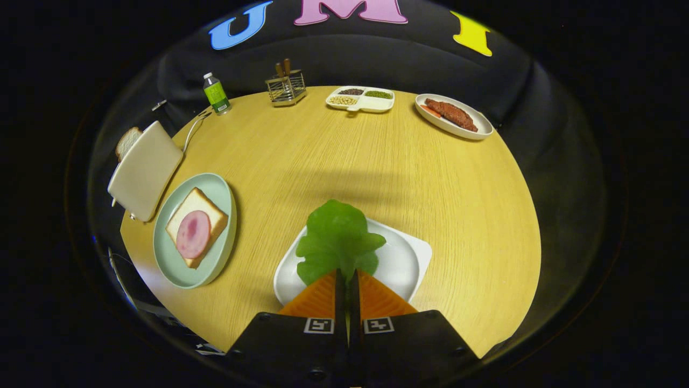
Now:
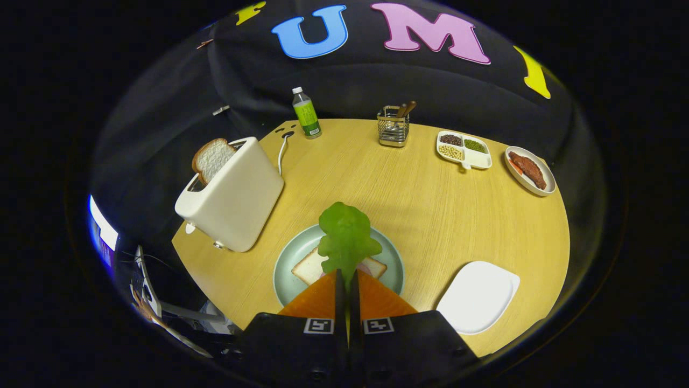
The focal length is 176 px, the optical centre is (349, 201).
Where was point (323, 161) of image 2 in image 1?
[219, 132]
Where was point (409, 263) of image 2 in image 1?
[255, 214]
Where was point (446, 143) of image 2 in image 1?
[341, 94]
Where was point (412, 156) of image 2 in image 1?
[301, 110]
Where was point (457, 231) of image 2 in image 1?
[320, 176]
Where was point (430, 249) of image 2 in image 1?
[281, 198]
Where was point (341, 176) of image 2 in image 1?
[226, 141]
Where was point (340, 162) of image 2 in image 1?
[231, 129]
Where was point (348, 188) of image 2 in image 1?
[226, 150]
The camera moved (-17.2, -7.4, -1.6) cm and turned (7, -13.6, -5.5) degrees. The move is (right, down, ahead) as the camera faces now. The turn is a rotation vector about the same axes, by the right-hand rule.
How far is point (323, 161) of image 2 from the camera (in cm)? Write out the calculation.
Same point in image 1: (219, 132)
Lens distortion: too large to triangulate
Depth by eye: about 46.7 cm
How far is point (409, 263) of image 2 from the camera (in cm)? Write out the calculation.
Same point in image 1: (255, 214)
Lens distortion: too large to triangulate
Depth by eye: about 25.4 cm
